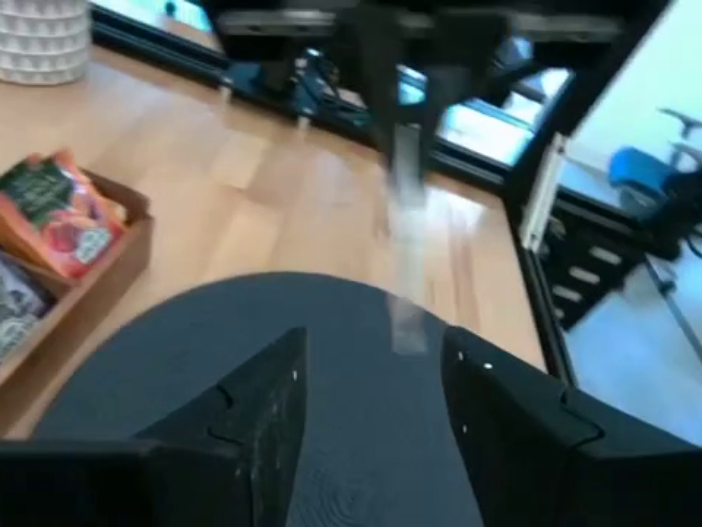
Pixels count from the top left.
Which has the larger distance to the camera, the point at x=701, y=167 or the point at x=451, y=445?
point at x=701, y=167

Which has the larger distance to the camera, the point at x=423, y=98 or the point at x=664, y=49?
point at x=664, y=49

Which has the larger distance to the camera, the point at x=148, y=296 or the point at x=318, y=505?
point at x=148, y=296

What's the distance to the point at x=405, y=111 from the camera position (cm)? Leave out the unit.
19.6

